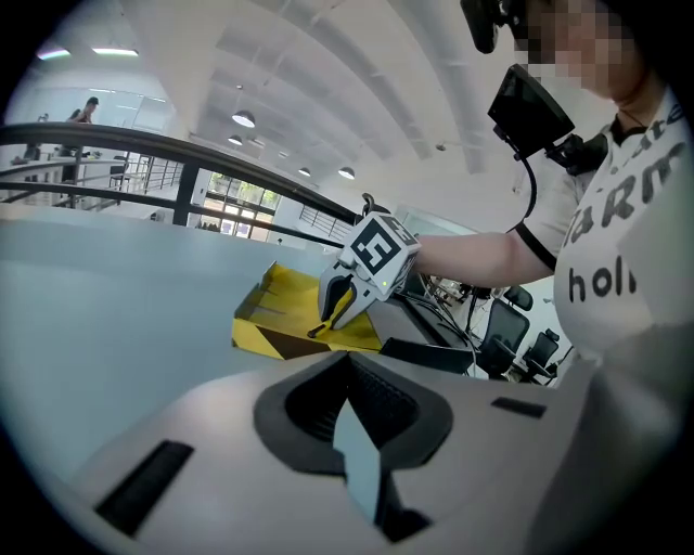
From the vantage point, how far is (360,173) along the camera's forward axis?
5456mm

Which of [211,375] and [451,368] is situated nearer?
[211,375]

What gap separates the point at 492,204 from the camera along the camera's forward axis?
9.429 feet

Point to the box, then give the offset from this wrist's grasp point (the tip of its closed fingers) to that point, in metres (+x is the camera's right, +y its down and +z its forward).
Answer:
[270,314], offset (-0.131, 0.015, 0.137)

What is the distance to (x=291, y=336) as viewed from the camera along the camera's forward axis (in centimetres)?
17.7

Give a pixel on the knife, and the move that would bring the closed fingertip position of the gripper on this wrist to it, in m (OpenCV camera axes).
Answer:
[316, 331], offset (-0.056, 0.038, 0.136)

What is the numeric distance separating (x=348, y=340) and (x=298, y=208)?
7363 mm

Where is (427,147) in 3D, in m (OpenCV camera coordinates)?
(2.087, -3.223, 3.362)

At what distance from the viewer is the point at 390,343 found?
19.7 cm

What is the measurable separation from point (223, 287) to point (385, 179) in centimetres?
568.2

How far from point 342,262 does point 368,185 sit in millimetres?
5843

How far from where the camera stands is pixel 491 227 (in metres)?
2.90

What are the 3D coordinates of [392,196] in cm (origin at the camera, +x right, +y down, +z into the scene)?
(139.3, -234.5, 468.3)

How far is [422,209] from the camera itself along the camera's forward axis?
13.338 feet

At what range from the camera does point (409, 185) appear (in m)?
4.32

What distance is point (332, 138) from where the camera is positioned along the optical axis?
4.20m

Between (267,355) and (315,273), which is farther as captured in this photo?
(315,273)

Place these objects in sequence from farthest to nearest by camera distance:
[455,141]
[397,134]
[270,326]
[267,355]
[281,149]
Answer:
[281,149] > [397,134] > [455,141] > [270,326] > [267,355]

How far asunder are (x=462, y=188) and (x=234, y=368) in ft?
16.27
